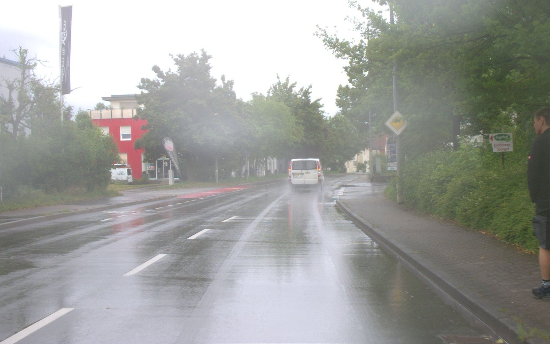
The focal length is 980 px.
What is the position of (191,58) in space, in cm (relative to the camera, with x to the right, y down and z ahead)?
(-580, -779, 6968)

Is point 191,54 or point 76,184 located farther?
point 191,54

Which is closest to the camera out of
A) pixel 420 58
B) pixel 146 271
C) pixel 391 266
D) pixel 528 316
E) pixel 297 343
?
pixel 297 343

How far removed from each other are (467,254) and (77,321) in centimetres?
709

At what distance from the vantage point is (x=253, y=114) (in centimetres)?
7442

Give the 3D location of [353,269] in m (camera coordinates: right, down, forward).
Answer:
(2.53, 3.14, 30.97)

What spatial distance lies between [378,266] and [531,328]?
2288 cm

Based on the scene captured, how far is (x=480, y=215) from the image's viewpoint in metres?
19.7

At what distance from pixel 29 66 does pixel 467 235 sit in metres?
21.2

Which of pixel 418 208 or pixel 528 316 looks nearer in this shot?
pixel 528 316

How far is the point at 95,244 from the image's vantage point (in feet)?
125

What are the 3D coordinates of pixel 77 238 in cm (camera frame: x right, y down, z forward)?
(-749, 268, 3759)

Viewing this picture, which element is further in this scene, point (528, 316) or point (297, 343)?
point (528, 316)

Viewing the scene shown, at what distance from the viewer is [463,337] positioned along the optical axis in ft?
28.2

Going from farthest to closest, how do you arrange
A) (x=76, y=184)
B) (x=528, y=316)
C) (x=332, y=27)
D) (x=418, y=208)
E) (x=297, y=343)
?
(x=76, y=184)
(x=332, y=27)
(x=418, y=208)
(x=528, y=316)
(x=297, y=343)

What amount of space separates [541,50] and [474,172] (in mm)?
4898

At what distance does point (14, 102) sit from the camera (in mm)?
34493

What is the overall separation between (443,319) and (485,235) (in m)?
12.4

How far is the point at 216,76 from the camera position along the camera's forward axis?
223 feet

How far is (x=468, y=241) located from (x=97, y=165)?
24.7m

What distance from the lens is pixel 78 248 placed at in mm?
38071

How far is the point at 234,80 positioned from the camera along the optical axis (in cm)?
7504

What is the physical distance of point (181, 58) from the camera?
69157 mm
